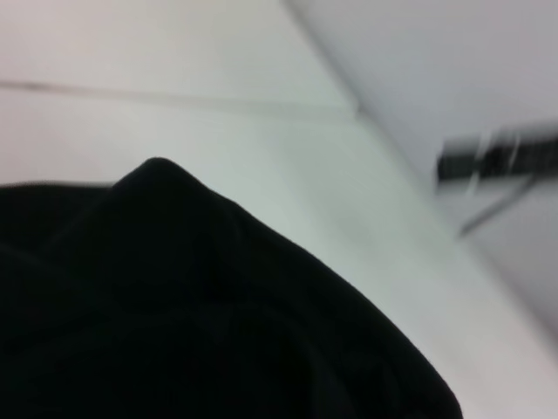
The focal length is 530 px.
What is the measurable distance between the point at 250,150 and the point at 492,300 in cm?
34.2

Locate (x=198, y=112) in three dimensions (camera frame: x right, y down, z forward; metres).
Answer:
(-0.061, -0.082, 0.432)

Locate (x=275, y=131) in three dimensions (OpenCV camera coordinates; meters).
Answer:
(0.002, -0.077, 0.504)

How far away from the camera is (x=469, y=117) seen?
2.101 feet

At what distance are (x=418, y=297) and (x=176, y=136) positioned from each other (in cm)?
26.6

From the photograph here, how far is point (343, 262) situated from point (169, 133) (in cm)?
17.5

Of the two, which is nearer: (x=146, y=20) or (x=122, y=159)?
(x=122, y=159)

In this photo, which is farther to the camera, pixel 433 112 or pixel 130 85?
pixel 433 112

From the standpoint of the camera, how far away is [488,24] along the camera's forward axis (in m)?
0.614

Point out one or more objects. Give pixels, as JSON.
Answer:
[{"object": "shirt", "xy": [201, 324]}]

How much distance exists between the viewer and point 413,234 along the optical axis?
57.6 cm

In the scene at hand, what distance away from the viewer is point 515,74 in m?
0.605

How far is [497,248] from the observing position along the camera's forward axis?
2.114 ft

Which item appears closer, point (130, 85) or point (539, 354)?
point (130, 85)

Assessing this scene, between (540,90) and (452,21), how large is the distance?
0.131m

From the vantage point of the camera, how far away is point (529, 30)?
1.940 feet

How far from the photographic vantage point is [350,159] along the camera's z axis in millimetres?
587

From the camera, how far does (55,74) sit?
13.53 inches
